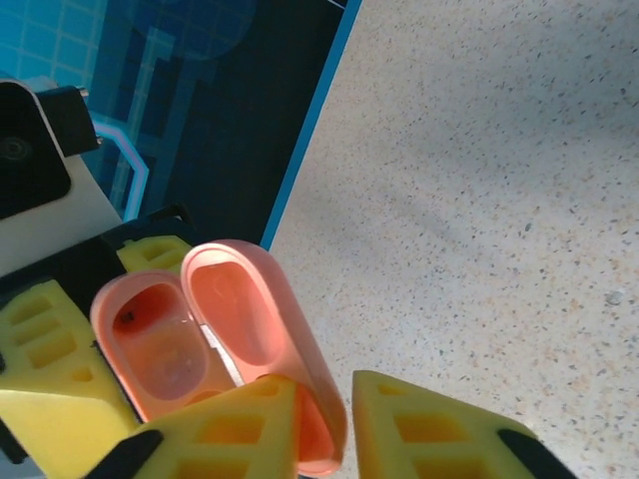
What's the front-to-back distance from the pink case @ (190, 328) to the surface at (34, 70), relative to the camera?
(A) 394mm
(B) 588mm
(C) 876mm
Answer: (A)
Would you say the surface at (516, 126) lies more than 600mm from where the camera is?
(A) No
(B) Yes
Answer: (A)
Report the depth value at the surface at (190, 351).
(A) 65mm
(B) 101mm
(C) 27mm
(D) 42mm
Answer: (B)
